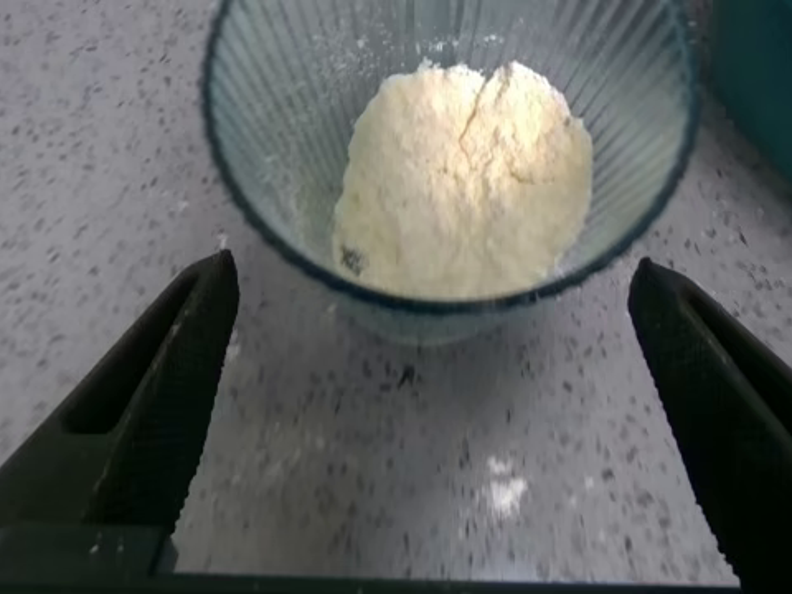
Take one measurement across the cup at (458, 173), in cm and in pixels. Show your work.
Physical size ≈ 7.5 cm
Opposite edges: (220, 173), (683, 173)
Apparent size = 683 - 220 = 463 px
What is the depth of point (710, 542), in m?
0.17
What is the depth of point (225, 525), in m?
0.18
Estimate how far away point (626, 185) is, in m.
0.10
